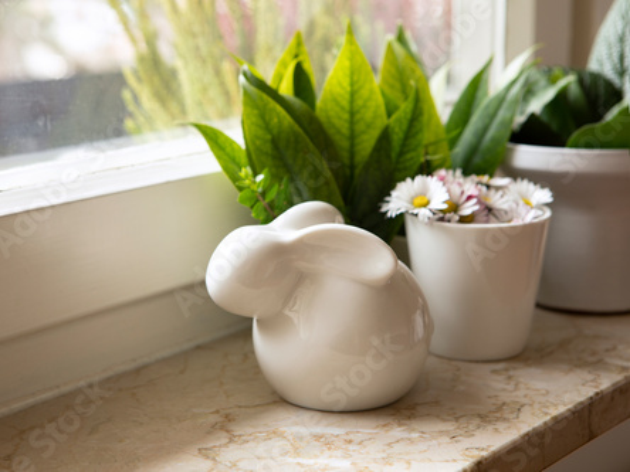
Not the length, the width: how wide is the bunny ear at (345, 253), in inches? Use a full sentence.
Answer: A gripper closing on the bunny ear at (345, 253) needs an opening of about 1.1 inches.
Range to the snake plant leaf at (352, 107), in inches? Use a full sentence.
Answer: The snake plant leaf at (352, 107) lies at roughly 34.0 inches from the camera.
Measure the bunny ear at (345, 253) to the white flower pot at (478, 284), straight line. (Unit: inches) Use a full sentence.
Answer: Measured point to point, the bunny ear at (345, 253) and the white flower pot at (478, 284) are 4.8 inches apart.
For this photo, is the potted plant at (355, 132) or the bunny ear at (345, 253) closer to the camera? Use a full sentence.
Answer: Depth-wise, of the potted plant at (355, 132) and the bunny ear at (345, 253), the nearer is the bunny ear.
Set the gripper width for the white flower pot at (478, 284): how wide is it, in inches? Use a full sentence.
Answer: To fit around the white flower pot at (478, 284), the fingers should spread 3.5 inches.
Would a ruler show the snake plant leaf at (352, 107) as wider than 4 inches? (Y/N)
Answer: N
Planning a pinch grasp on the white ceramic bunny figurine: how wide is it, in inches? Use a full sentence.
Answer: In reality, the white ceramic bunny figurine is 5.5 inches wide.
